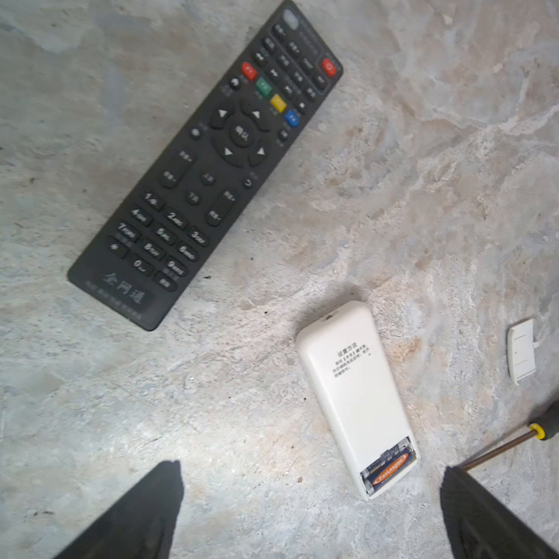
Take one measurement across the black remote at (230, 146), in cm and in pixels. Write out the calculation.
Real span ≈ 17.3 cm
Opposite edges: (107, 305), (318, 34)
Apparent span = sqrt((318 - 107)^2 + (305 - 34)^2) = 343 px
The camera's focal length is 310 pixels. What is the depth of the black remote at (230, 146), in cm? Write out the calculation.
Depth = focal length * real span / apparent span = 310 * 17.3 / 343 = 15.6 cm
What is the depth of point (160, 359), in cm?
17.8
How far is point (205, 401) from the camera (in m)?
0.190
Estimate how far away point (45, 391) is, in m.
0.161
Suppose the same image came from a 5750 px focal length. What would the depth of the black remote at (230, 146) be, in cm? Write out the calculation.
Depth = focal length * real span / apparent span = 5750 * 17.3 / 343 = 290.0 cm
